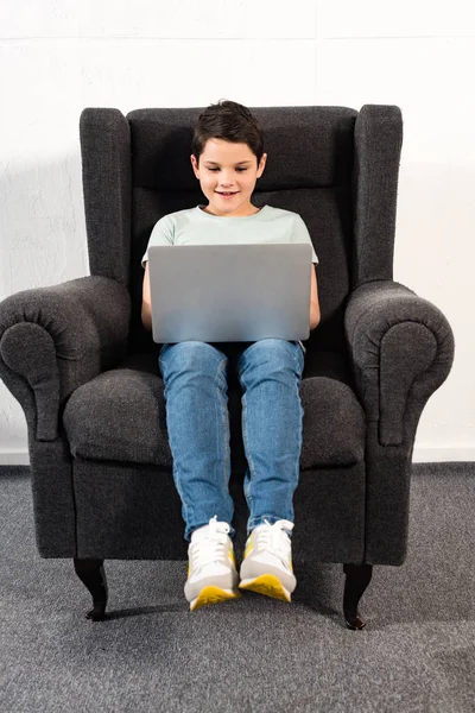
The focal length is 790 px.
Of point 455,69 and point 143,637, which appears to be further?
point 455,69

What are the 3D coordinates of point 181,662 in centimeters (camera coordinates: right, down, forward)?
(-11, 57, 147)

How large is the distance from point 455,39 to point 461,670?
5.66ft

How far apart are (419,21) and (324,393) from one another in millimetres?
1337

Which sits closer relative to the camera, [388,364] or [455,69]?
[388,364]

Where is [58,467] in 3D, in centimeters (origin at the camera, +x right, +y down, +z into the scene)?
(-35, 22, 154)

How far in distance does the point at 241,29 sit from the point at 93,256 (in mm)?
825

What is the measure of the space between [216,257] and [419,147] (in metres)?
1.16

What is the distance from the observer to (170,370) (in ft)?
4.91

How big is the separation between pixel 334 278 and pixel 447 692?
1044 mm

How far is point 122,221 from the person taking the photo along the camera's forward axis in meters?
2.02

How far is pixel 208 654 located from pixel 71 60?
1.69 m

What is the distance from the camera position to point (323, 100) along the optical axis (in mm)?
2320

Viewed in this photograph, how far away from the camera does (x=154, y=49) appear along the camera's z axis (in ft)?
7.48

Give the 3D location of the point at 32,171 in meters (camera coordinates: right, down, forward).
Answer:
(-0.62, -0.55, 2.37)

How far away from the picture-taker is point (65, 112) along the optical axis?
91.5 inches

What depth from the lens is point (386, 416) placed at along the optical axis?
4.91ft

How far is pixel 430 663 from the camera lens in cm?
145

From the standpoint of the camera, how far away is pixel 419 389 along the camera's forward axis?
1.50 meters

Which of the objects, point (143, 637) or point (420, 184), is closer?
point (143, 637)

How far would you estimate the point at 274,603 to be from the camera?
66.6 inches
